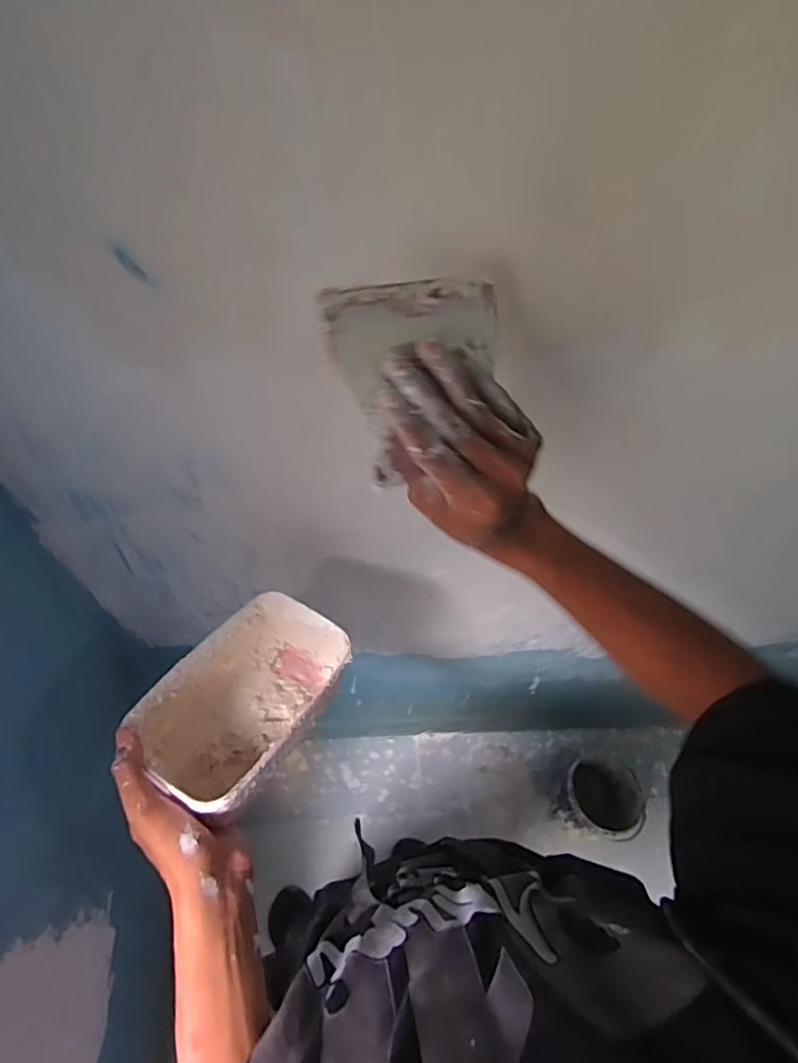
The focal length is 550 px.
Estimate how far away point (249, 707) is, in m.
0.45
